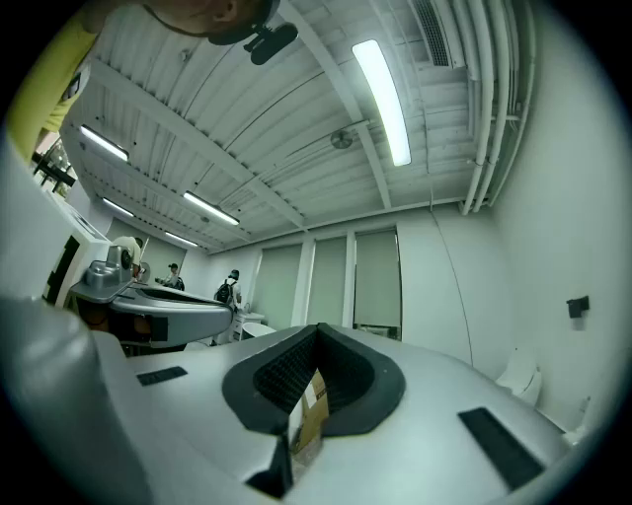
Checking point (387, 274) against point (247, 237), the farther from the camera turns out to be point (247, 237).
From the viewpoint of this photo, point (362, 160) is 1.64 meters away.
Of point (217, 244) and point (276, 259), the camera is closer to point (276, 259).
